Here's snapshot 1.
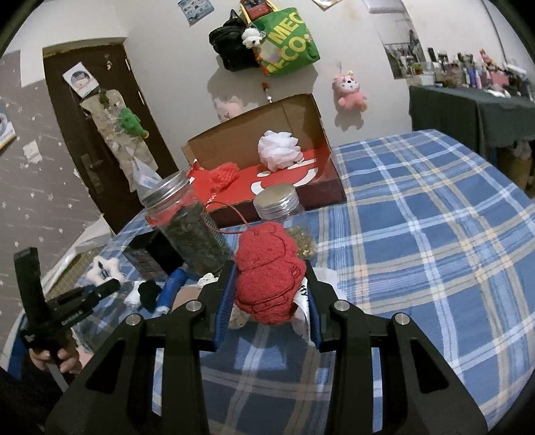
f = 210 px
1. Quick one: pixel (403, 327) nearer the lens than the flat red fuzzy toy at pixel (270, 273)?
Yes
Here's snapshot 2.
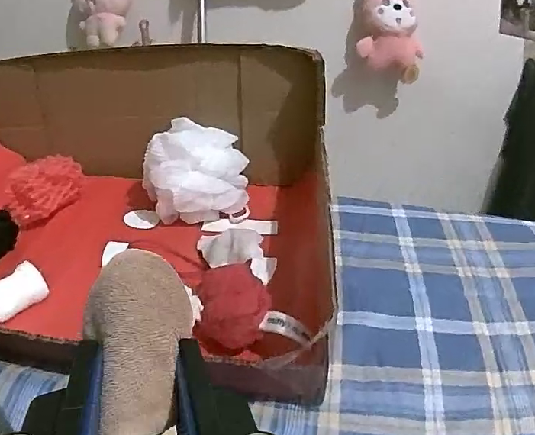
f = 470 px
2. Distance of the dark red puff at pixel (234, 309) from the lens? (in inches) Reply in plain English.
Close to 11 in.
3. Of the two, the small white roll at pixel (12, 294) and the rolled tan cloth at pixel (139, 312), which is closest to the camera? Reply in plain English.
The rolled tan cloth.
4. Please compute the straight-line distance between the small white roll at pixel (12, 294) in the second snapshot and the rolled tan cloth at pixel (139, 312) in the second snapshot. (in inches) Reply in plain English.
Best guess: 9 in.
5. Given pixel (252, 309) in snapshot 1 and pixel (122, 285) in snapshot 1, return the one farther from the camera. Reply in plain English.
The farther one is pixel (122, 285) in snapshot 1.
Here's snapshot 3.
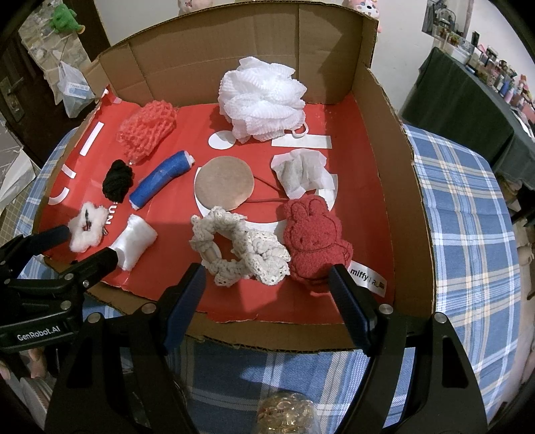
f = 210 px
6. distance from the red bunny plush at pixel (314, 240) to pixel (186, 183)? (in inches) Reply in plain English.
Just about 5 in.
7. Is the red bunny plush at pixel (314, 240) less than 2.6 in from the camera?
No
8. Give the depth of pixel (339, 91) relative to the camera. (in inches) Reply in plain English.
Roughly 8 in.
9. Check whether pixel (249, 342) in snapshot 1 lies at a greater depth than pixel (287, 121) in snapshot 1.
No
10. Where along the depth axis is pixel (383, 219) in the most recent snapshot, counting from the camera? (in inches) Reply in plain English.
Pixel (383, 219) in the most recent snapshot sits about 5 in away.
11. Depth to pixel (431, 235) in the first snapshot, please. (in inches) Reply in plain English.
The camera is 6 in from pixel (431, 235) in the first snapshot.
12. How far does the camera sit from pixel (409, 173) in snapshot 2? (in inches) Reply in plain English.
It's roughly 54 in from the lens.
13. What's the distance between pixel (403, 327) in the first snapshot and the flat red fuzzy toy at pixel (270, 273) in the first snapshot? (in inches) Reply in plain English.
roughly 3 in
